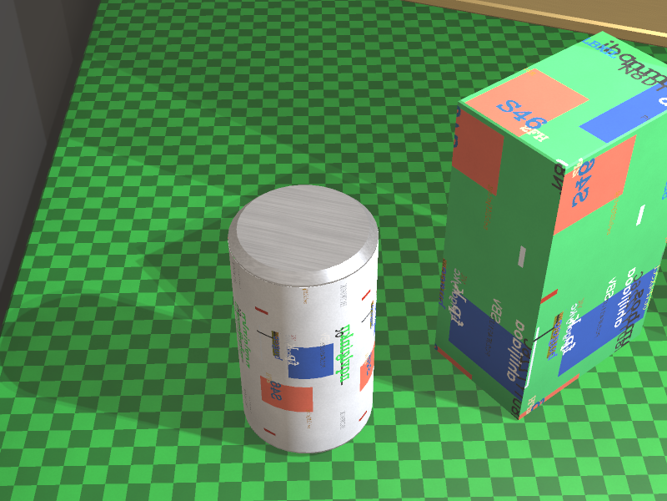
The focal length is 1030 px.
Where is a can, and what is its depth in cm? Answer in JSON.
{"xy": [305, 315], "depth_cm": 43.9}
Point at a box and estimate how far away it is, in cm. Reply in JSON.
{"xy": [554, 220], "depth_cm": 43.5}
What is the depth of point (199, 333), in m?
0.569
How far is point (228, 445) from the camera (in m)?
0.513
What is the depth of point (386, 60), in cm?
77.8
